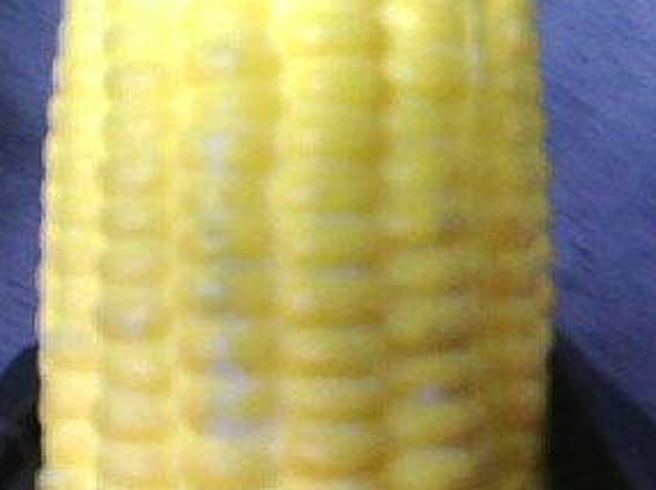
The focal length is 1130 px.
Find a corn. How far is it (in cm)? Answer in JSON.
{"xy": [295, 307], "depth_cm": 7.8}
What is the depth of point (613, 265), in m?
0.257
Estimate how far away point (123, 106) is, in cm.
8.4
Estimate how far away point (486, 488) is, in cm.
8.3
